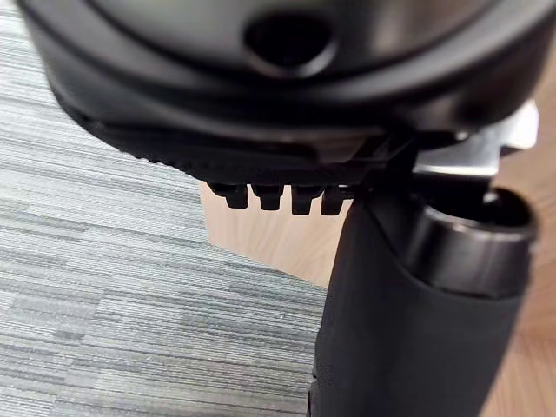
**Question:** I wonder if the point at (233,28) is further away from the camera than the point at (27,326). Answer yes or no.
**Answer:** no

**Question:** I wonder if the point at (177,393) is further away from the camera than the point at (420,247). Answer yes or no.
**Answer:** yes

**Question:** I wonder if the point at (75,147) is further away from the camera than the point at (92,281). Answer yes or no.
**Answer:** yes

